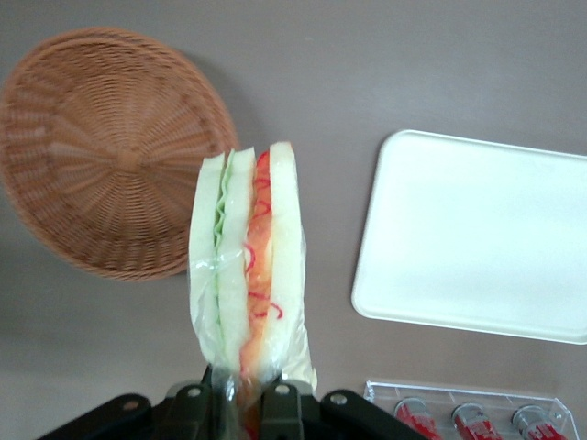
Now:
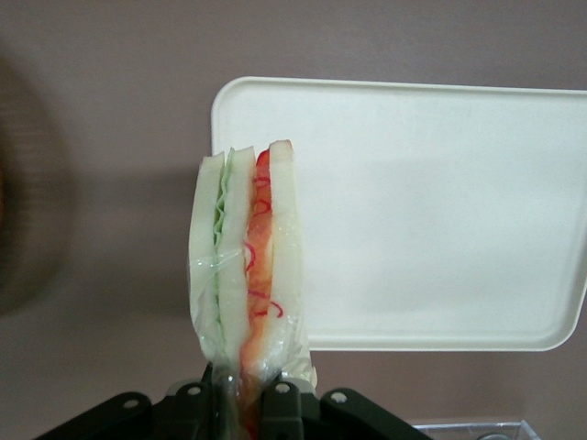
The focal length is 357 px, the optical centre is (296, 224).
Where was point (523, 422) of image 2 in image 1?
[556, 399]
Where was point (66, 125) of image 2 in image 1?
hidden
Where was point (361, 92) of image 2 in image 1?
[483, 147]
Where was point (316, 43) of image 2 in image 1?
[459, 112]
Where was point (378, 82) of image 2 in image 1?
[496, 143]
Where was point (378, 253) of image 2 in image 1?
[473, 259]
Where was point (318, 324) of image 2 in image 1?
[420, 305]
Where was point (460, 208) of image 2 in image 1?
[536, 234]
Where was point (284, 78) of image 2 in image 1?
[434, 132]
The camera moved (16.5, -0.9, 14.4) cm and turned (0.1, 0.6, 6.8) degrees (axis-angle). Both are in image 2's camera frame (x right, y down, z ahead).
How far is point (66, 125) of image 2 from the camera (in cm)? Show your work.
Match in image 1: hidden, so can't triangulate
Estimated depth ~ 31.4 cm
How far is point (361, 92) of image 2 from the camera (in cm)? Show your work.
Match in image 1: (483, 147)
Lens distortion: small
With the camera's turn undone = (483, 147) rotated by (-0.1, -0.6, -6.8) degrees = (468, 127)
Shift in x = 468 - 361 = 107 px
Pixels from centre = 468 - 296 = 172 px
Depth = (focal length * move right - pixels from centre * move ahead) / shift = (357 * 16.5 - 172 * 14.4) / 107 = (5890.5 - 2476.8) / 107 = 3413.7 / 107 = 31.9 cm
